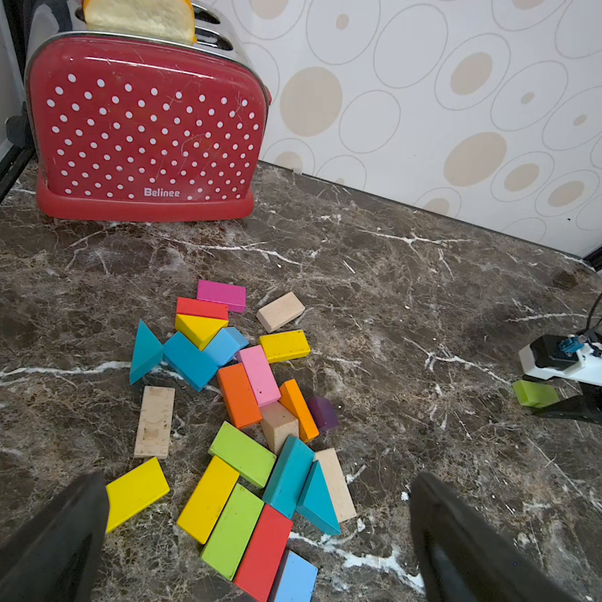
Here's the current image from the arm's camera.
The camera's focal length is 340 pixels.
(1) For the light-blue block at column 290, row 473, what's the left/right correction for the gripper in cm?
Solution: right: 3.4
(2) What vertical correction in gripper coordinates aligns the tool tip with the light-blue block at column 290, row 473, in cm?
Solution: down: 19.1
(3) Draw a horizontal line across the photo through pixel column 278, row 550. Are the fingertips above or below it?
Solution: above
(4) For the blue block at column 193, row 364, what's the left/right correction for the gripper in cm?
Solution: left: 6.4
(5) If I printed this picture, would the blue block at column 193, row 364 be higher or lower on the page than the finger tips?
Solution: higher
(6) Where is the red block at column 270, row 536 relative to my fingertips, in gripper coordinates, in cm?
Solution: right: 1.4 / down: 21.5 / forward: 11.2
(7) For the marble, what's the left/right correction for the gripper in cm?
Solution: left: 22.4
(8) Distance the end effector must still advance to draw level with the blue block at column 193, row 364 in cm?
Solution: 22.6
